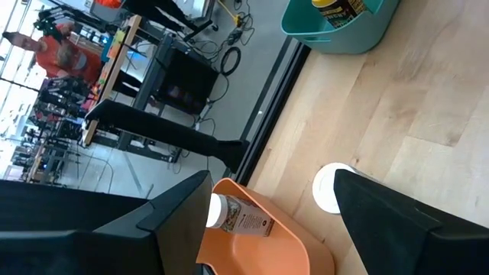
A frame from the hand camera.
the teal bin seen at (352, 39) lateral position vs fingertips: 12.8 cm to the right.
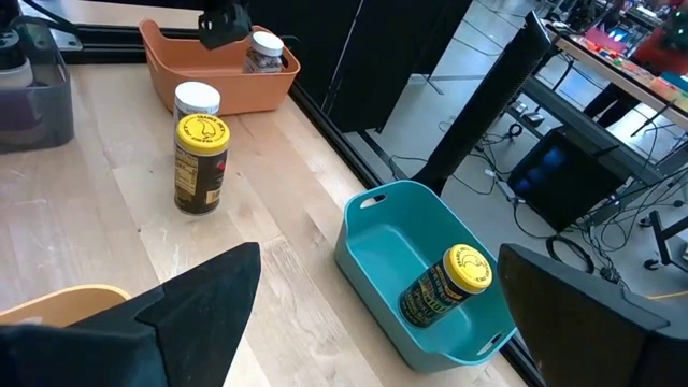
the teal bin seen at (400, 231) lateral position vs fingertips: 6.2 cm to the right.
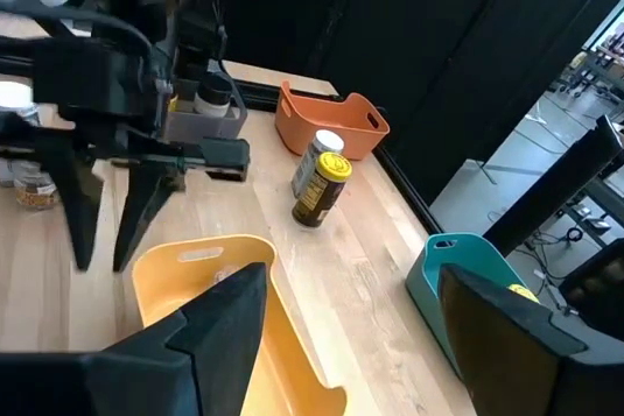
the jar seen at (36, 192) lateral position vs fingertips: 30.5 cm to the left.
